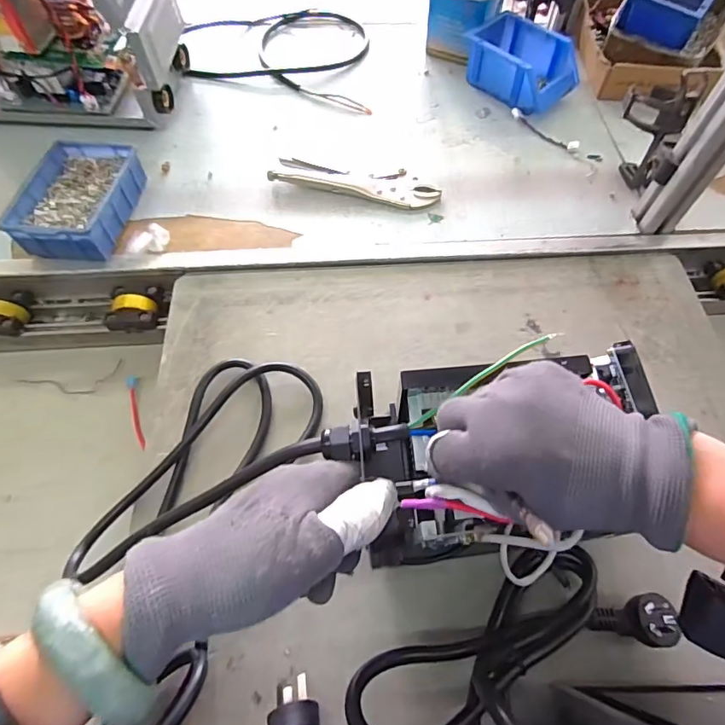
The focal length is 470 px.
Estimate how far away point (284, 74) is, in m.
0.747
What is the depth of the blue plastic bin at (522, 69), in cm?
71.3
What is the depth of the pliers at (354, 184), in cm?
60.7
